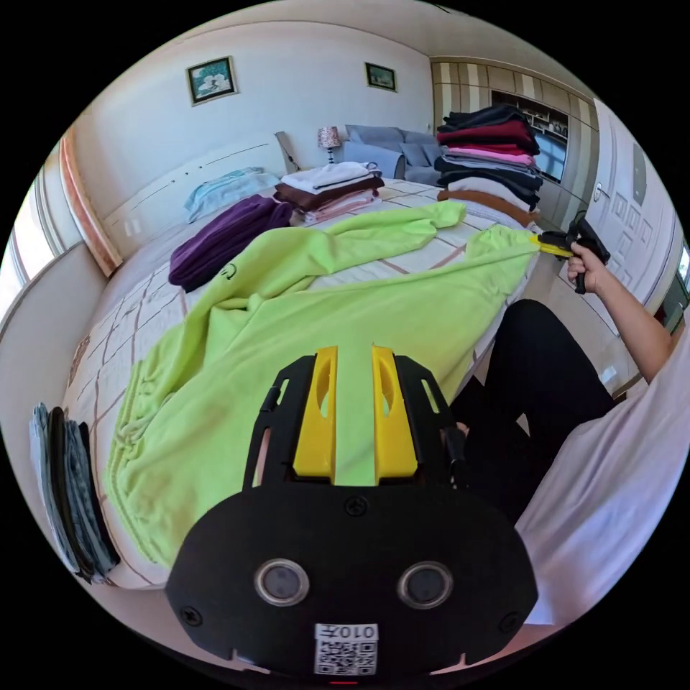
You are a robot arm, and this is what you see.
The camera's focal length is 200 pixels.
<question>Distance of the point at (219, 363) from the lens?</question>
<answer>about 26.3 centimeters</answer>
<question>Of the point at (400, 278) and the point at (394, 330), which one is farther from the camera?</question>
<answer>the point at (400, 278)</answer>
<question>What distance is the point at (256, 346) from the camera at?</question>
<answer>about 27.6 centimeters</answer>
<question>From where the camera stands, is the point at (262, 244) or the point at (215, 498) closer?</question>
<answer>the point at (215, 498)</answer>
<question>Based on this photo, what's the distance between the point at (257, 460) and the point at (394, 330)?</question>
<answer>about 25.1 centimeters</answer>
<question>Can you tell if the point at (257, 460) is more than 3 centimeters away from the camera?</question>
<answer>yes</answer>
